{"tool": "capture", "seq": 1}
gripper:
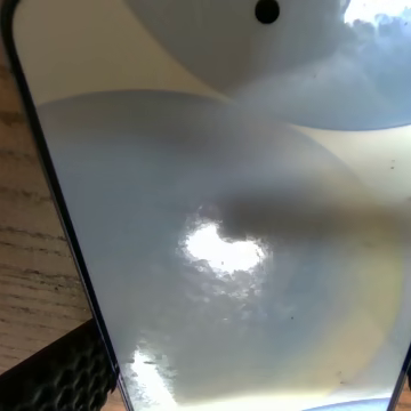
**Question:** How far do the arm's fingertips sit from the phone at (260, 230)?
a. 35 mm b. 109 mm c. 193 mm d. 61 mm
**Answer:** a

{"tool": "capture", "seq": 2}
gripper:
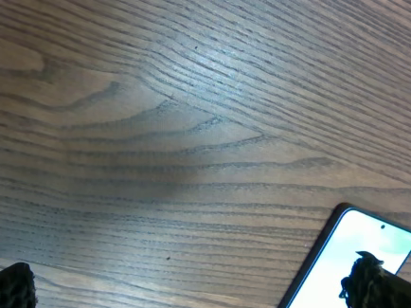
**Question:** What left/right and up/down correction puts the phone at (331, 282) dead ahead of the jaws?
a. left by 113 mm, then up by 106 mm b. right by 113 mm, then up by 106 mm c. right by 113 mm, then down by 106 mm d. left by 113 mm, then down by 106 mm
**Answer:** c

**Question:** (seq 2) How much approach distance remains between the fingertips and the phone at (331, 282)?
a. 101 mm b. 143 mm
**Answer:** a

